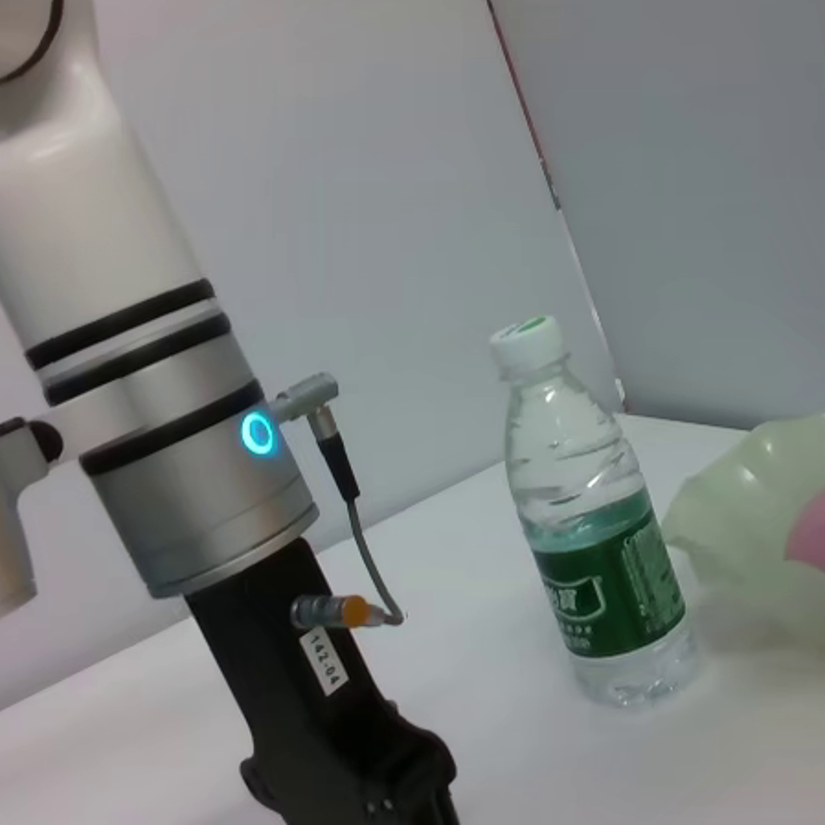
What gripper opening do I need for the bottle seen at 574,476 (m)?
0.057 m
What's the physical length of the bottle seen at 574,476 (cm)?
17.9 cm
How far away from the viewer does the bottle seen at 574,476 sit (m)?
0.483 m
